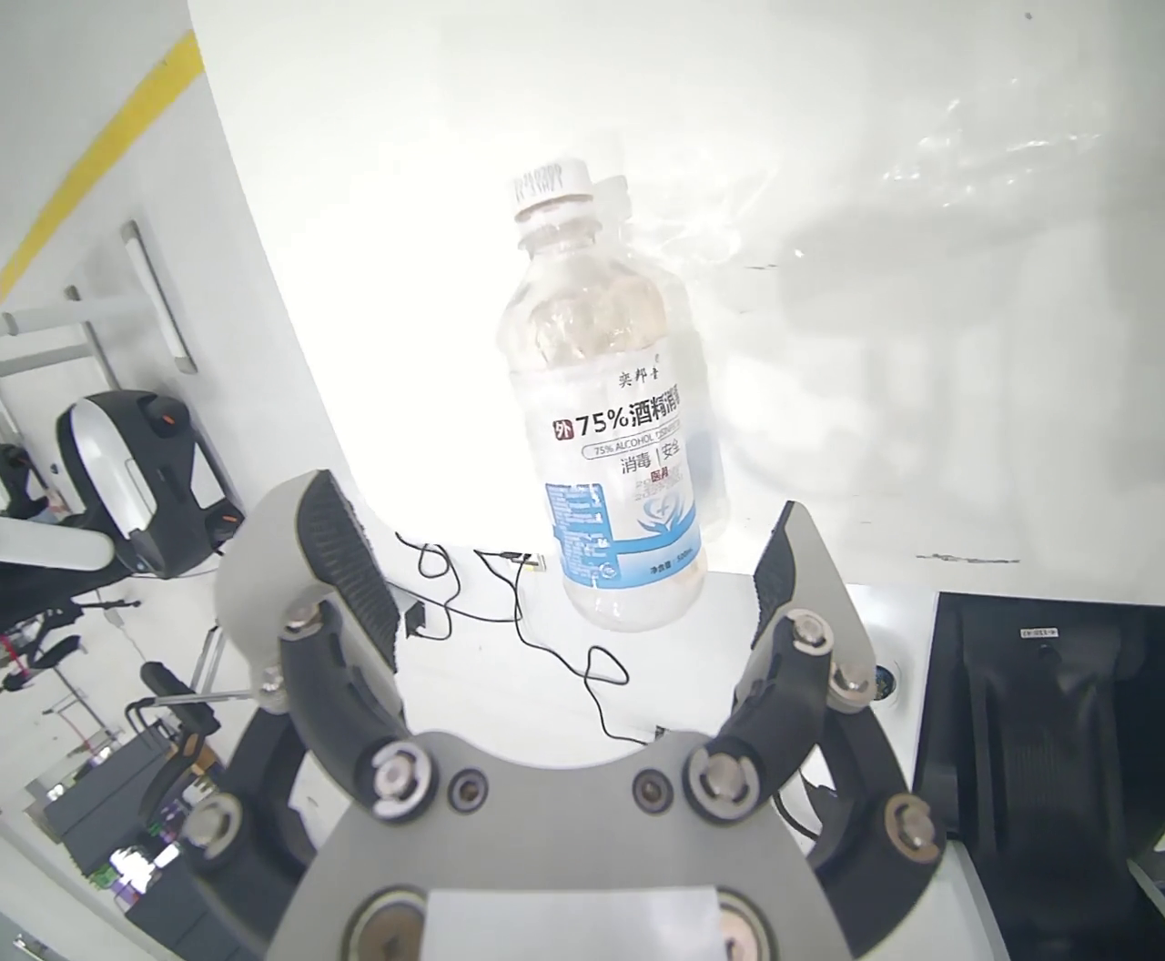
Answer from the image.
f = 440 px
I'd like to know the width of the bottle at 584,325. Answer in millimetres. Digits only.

57

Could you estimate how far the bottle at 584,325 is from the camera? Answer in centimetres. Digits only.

14.9

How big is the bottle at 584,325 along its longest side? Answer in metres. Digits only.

0.177

